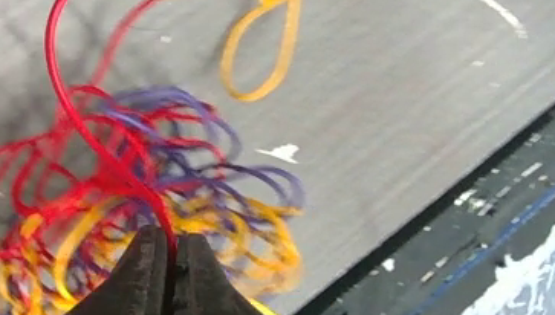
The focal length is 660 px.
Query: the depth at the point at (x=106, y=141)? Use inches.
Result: 8.3 inches.
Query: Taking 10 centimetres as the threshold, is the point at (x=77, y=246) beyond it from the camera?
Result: Yes.
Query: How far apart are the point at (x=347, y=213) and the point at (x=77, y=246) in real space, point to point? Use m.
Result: 0.174 metres.
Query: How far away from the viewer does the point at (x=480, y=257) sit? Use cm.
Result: 42.7 centimetres.
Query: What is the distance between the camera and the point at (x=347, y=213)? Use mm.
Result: 330 millimetres.
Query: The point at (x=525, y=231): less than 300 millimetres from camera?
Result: No.
